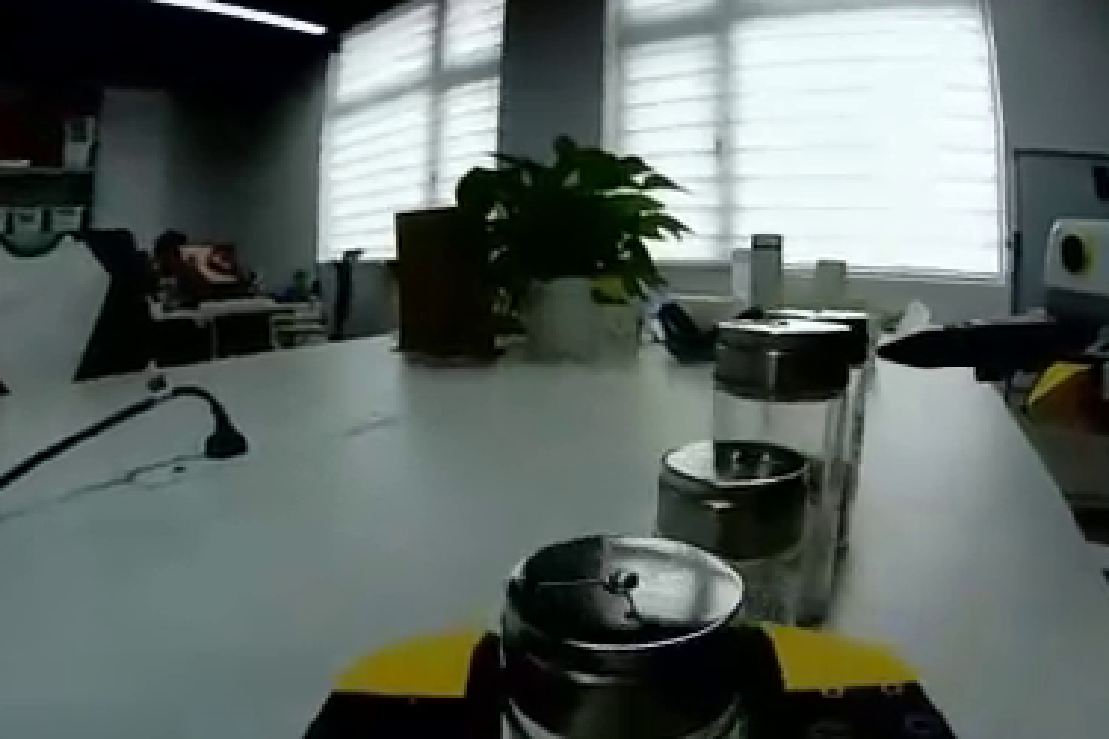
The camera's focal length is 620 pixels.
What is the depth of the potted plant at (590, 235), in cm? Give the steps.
Actual size ≈ 30.9 cm
Opposite edges: (491, 278), (665, 204)
Size in pixels = sqrt((665 - 491)^2 + (278 - 204)^2) = 189 px
Depth = focal length * actual size / size in pixels = 620 * 30.9 / 189 = 101.4 cm
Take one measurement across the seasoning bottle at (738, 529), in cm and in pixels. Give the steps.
Actual size ≈ 4.2 cm
Opposite edges: (659, 525), (803, 534)
Size in pixels = sqrt((803 - 659)^2 + (534 - 525)^2) = 144 px
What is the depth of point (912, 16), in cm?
201.8
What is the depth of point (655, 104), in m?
2.628
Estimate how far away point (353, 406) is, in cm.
62.0
